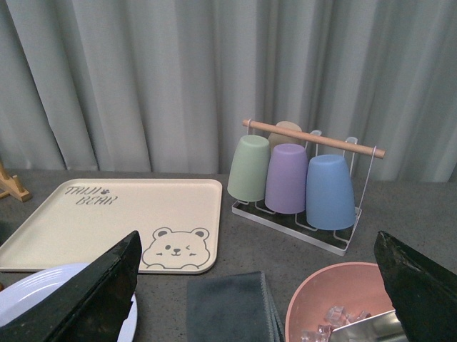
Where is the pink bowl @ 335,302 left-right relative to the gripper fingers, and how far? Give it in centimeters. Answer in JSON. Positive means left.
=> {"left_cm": -12.2}
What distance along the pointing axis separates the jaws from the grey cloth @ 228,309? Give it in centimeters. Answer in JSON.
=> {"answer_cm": 16.2}
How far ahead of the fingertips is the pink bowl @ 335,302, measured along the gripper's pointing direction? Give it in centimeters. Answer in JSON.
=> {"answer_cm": 14.5}
